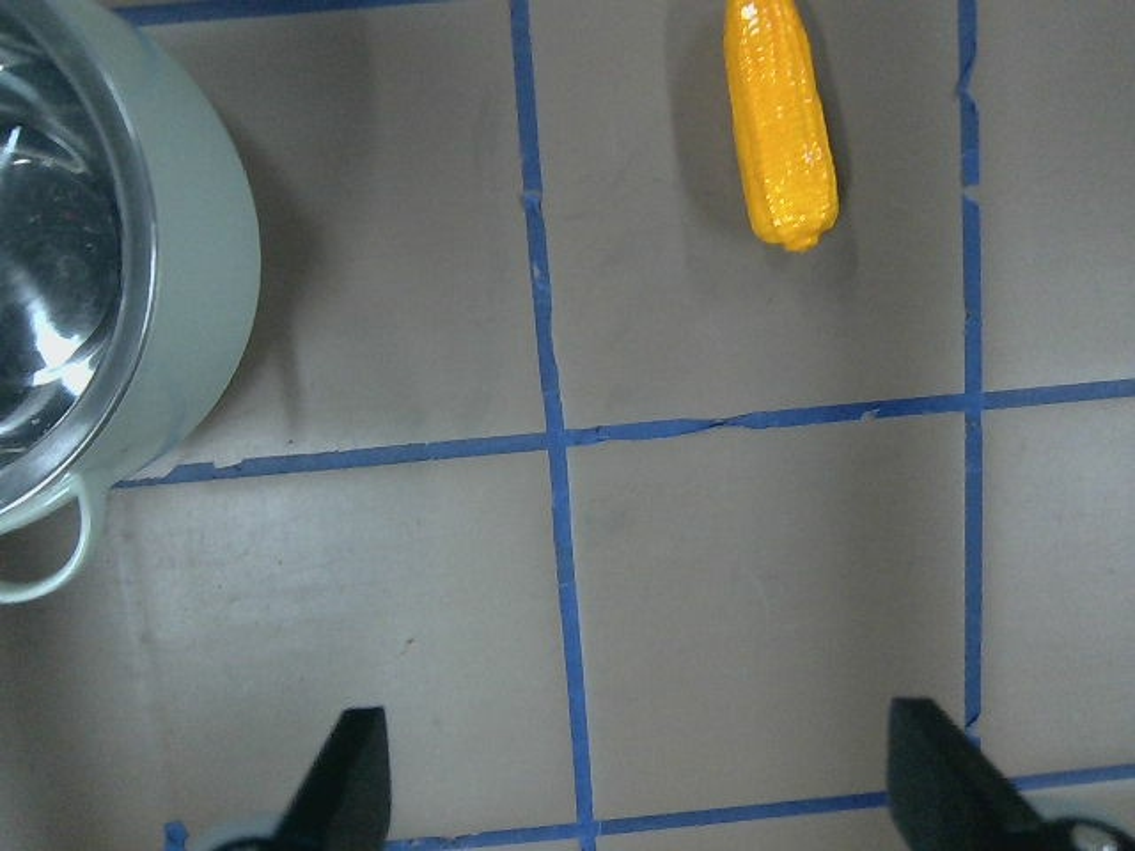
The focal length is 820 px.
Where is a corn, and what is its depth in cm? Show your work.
Position in the image: (786, 163)
Endpoints: (734, 131), (822, 115)
Size in the image = √((822 − 734)² + (131 − 115)²) = 89 px
Actual size ≈ 4.3 cm
Distance = focal length × actual size / size in the image = 820 × 4.3 / 89 = 39.6 cm
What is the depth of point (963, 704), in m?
0.491
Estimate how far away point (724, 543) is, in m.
0.470
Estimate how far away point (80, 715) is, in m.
0.471
